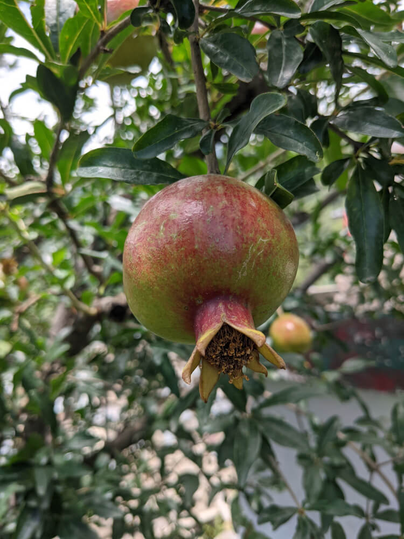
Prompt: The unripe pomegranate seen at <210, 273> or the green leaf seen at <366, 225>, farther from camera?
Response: green leaf

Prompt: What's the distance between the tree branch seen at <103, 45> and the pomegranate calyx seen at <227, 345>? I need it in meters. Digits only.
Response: 0.164

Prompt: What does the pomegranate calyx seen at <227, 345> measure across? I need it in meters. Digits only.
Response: 0.036

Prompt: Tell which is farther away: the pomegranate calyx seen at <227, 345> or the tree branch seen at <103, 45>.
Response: tree branch

